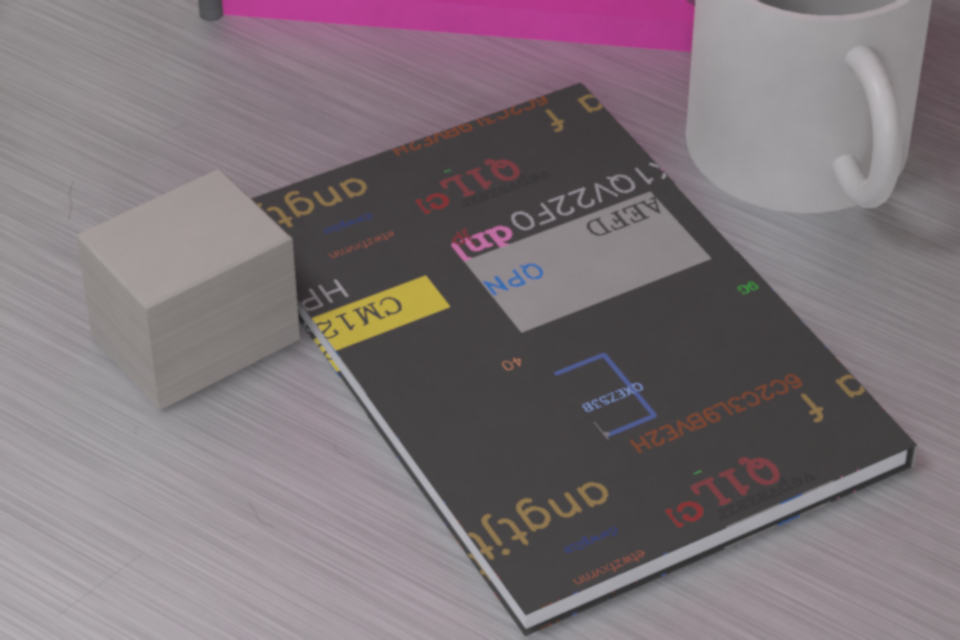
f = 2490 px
> I'd like the distance from the camera to the book seen at (x=571, y=355). [centimetres] Round it. Tell me briefly.
About 86 centimetres.
> Estimate the distance from the camera to the point at (x=408, y=319). [centimetres] Round it. Answer in a sentence.
It's about 87 centimetres away.
> How much is the distance from the book seen at (x=571, y=355) to the mug seen at (x=805, y=98), in centimetres? Round it. Tell me briefly.
Approximately 13 centimetres.
> distance from camera to the point at (x=569, y=2), in centimetres? Round it. Tell me briefly.
100 centimetres, roughly.
> please estimate depth for the mug seen at (x=805, y=98)
[centimetres] Round it. Answer in a sentence.
That's 89 centimetres.
